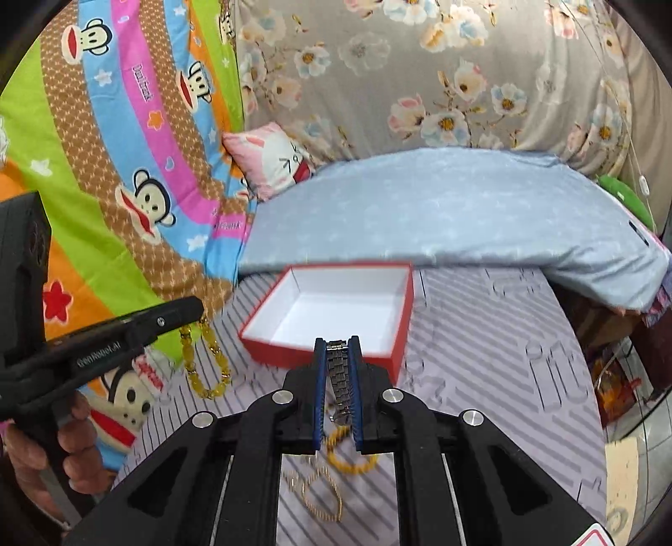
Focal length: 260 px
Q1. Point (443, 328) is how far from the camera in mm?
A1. Close to 360 mm.

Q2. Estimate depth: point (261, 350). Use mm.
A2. It's 357 mm away.

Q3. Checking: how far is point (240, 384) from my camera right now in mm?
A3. That's 362 mm.

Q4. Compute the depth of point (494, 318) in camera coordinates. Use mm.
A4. I'd say 342 mm.

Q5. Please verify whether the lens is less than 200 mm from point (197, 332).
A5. No.

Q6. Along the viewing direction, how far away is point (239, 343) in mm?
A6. Somewhere near 437 mm.

